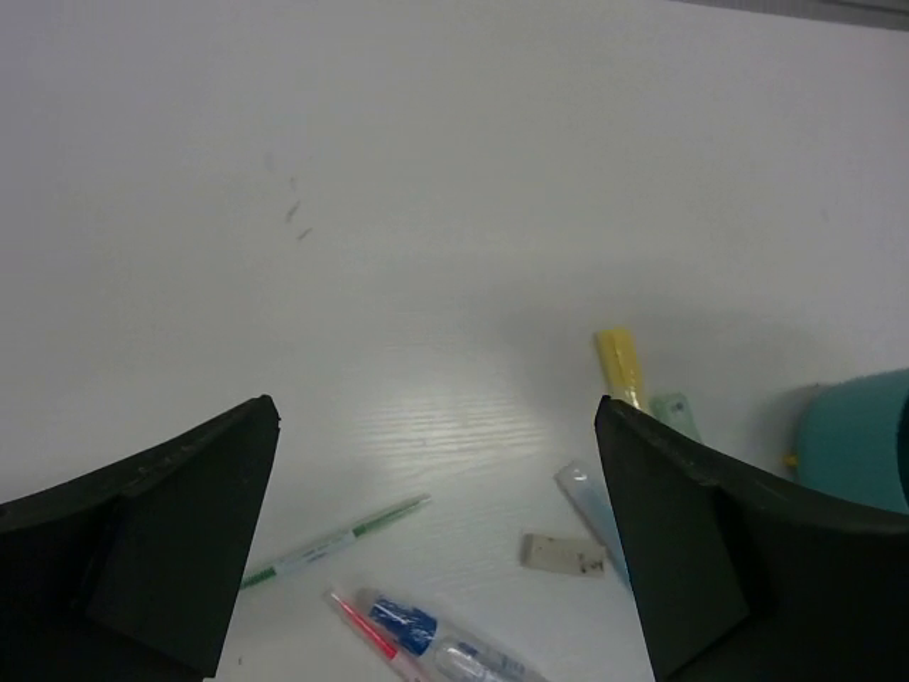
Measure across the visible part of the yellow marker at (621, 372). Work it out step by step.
True span ≈ 2.6 cm
Endpoints: (605, 376), (640, 368)
Span in pixels = √((640 − 605)² + (376 − 368)²) = 36 px
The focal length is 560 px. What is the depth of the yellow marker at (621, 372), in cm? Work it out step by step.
Depth = focal length × true span ÷ span in pixels = 560 × 2.6 ÷ 36 = 40.4 cm
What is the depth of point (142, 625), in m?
0.09
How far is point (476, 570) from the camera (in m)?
0.35
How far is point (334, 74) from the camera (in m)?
0.40
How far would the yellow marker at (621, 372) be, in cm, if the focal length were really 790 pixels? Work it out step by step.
Depth = focal length × true span ÷ span in pixels = 790 × 2.6 ÷ 36 = 57.1 cm
